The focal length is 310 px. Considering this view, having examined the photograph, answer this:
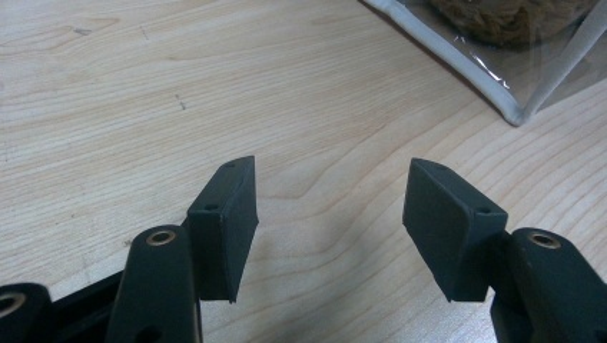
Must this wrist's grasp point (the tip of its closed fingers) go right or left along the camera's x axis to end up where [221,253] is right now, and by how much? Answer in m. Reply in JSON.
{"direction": "left", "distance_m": 0.028}

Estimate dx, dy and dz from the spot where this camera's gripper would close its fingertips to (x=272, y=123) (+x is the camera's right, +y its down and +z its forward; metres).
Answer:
(-0.024, -0.031, 0.037)

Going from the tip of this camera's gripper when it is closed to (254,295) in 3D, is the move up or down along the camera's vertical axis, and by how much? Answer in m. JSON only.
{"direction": "down", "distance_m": 0.035}

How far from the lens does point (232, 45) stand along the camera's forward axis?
0.598 feet

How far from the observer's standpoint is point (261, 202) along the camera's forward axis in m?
0.127

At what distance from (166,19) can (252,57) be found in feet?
0.215

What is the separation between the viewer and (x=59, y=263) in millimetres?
108

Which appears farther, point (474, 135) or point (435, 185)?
point (474, 135)

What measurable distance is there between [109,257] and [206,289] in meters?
0.062

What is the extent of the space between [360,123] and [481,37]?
108mm

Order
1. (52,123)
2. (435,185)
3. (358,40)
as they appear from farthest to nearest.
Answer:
(358,40)
(52,123)
(435,185)

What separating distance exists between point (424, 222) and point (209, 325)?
0.247 ft

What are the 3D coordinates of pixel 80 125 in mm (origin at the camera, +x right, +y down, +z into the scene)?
(-103, -22, 142)

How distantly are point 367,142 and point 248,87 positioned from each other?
0.223 ft

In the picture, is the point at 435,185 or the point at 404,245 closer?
the point at 435,185

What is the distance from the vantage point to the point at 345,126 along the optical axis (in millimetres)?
152

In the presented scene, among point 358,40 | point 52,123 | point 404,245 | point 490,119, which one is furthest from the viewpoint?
point 358,40

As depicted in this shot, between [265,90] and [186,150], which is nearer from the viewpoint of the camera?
[186,150]

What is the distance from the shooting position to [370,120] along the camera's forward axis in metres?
0.155

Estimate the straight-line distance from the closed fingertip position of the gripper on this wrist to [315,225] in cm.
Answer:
1.7

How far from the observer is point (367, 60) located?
0.182 metres

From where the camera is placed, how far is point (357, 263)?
0.379 feet

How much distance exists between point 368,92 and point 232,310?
124mm

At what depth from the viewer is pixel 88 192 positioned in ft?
0.408

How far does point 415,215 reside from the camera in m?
0.093

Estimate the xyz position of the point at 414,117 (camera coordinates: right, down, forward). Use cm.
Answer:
(5.7, -2.8, 15.9)

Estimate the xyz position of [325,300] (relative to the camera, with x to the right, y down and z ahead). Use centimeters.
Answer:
(0.8, 4.5, 10.8)
